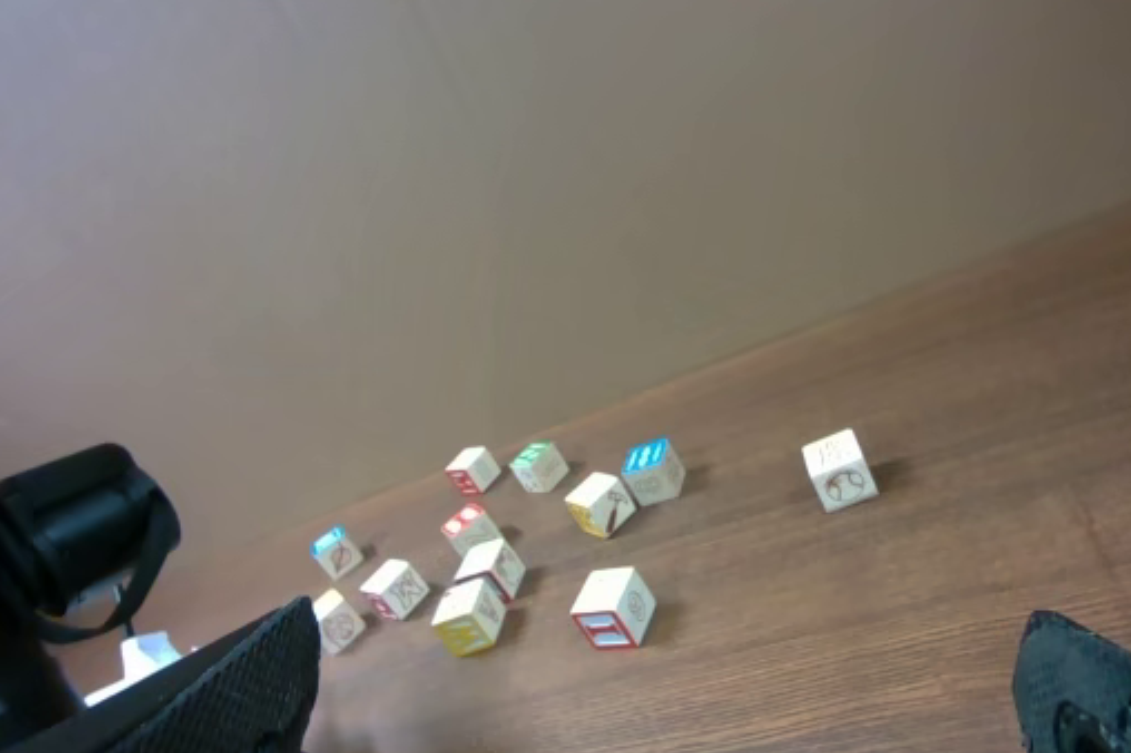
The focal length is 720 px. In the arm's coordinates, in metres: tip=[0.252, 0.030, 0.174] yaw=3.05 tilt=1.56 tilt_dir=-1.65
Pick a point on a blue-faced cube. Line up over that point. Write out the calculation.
Blue-faced cube: pixel (653, 471)
Spot straight below the gripper: below the image
Gap right in the image ≈ -0.091 m
Gap up in the image ≈ 0.331 m
Image right, in the arm's axes = (cos(yaw), sin(yaw)) = (cos(3.05), sin(3.05)) = (-0.996, 0.091)
Image up, in the arm's axes = (-sin(yaw), cos(yaw)) = (-0.091, -0.996)
Move = gap right * image right + gap up * image up = -0.091 * (-0.996, 0.091) + 0.331 * (-0.091, -0.996) = (0.061, -0.338) m
Goal = tip + move = (0.252, 0.030) + (0.061, -0.338) = (0.313, -0.308) m
Distance to move = sqrt(0.061^2 + (-0.338)^2) = 0.343 m
Lined up to begin with (within 0.02 m)? 0.343 >= 0.02, so no
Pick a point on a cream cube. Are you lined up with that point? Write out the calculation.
Cream cube: pixel (613, 613)
Spot straight below the gripper: below the image
Gap right in the image ≈ -0.108 m
Gap up in the image ≈ 0.208 m
Image right, in the arm's axes = (cos(yaw), sin(yaw)) = (cos(3.05), sin(3.05)) = (-0.996, 0.091)
Image up, in the arm's axes = (-sin(yaw), cos(yaw)) = (-0.091, -0.996)
Move = gap right * image right + gap up * image up = -0.108 * (-0.996, 0.091) + 0.208 * (-0.091, -0.996) = (0.089, -0.217) m
Goal = tip + move = (0.252, 0.030) + (0.089, -0.217) = (0.341, -0.187) m
Distance to move = sqrt(0.089^2 + (-0.217)^2) = 0.235 m
Lined up (within 0.02 m)? 0.235 >= 0.02, so no
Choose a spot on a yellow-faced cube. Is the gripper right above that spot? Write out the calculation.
Yellow-faced cube: pixel (468, 615)
Spot straight below the gripper: below the image
Gap right in the image ≈ -0.209 m
Gap up in the image ≈ 0.251 m
Image right, in the arm's axes = (cos(yaw), sin(yaw)) = (cos(3.05), sin(3.05)) = (-0.996, 0.091)
Image up, in the arm's axes = (-sin(yaw), cos(yaw)) = (-0.091, -0.996)
Move = gap right * image right + gap up * image up = -0.209 * (-0.996, 0.091) + 0.251 * (-0.091, -0.996) = (0.185, -0.269) m
Goal = tip + move = (0.252, 0.030) + (0.185, -0.269) = (0.437, -0.239) m
Distance to move = sqrt(0.185^2 + (-0.269)^2) = 0.326 m
Lined up (within 0.02 m)? 0.326 >= 0.02, so no
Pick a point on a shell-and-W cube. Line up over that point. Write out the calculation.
Shell-and-W cube: pixel (602, 506)
Spot straight below the gripper: below the image
Gap right in the image ≈ -0.130 m
Gap up in the image ≈ 0.320 m
Image right, in the arm's axes = (cos(yaw), sin(yaw)) = (cos(3.05), sin(3.05)) = (-0.996, 0.091)
Image up, in the arm's axes = (-sin(yaw), cos(yaw)) = (-0.091, -0.996)
Move = gap right * image right + gap up * image up = -0.130 * (-0.996, 0.091) + 0.320 * (-0.091, -0.996) = (0.100, -0.331) m
Goal = tip + move = (0.252, 0.030) + (0.100, -0.331) = (0.352, -0.301) m
Distance to move = sqrt(0.100^2 + (-0.331)^2) = 0.346 m
Lined up to begin with (within 0.02 m)? 0.346 >= 0.02, so no
